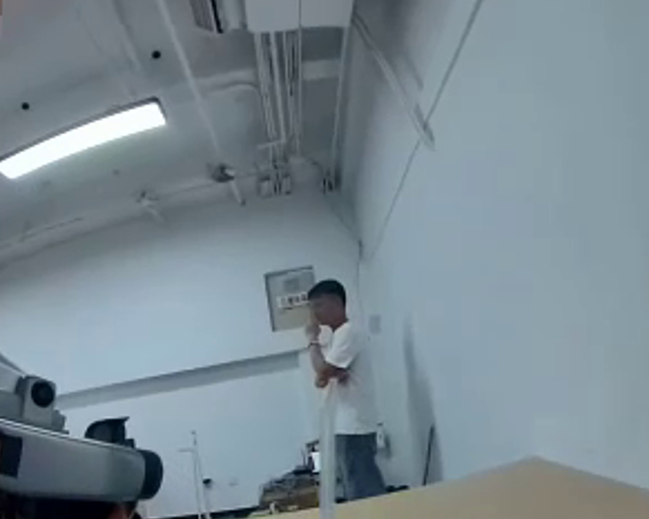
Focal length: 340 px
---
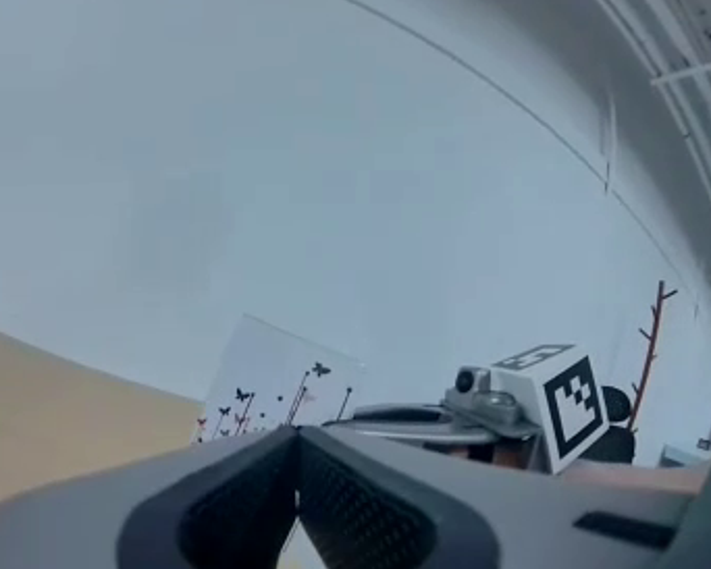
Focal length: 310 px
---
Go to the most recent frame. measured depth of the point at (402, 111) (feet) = 3
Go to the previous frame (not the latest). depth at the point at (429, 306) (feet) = 5
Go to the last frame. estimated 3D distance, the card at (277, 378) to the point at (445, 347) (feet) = 3
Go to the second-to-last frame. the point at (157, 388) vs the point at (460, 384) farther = point at (157, 388)
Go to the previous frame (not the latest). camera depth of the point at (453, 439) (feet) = 5
